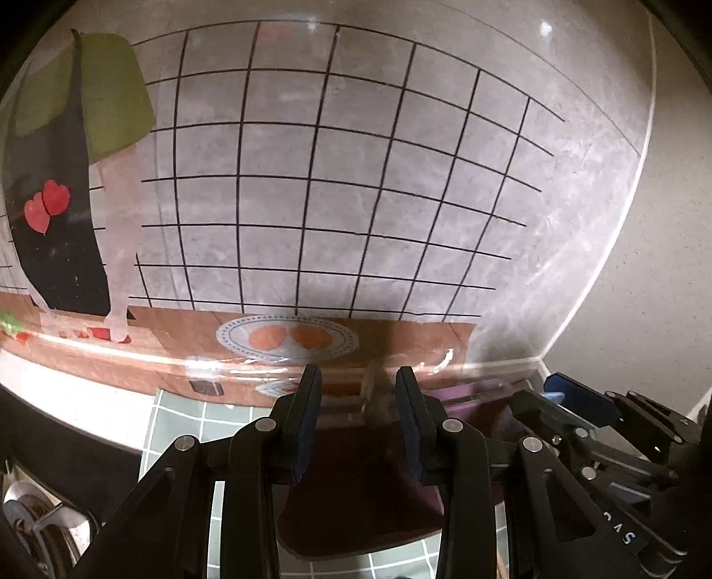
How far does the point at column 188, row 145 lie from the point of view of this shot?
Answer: About 11.2 cm.
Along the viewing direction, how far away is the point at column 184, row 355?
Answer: About 20.9 cm.
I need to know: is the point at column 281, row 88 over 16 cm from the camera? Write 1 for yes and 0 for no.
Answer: 0
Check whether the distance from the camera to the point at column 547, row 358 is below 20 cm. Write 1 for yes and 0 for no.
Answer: 0
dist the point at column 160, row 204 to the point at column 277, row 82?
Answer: About 9.9 cm.
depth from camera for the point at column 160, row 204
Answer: About 12.8 cm.
